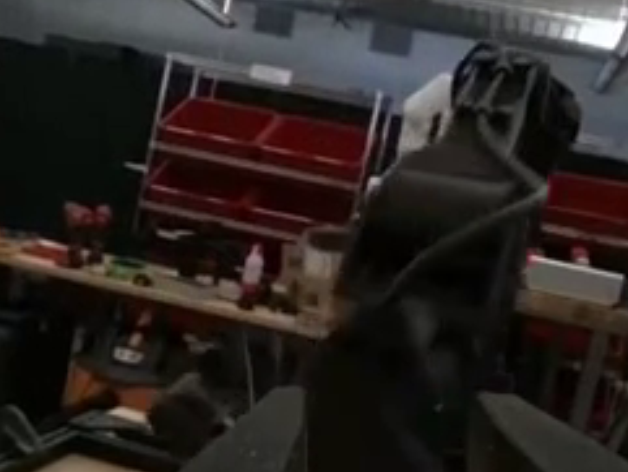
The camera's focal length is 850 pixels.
measured depth of the spot at pixel (282, 262)	3.37m
the spot at pixel (144, 103) depth	4.66m
the spot at pixel (402, 345) observed depth	0.36m
camera-to-spot at pixel (79, 194) distance	4.52m
camera proximity the spot at pixel (58, 76) vs the spot at pixel (123, 327)	the spot at pixel (123, 327)
depth of the spot at pixel (162, 311)	3.05m
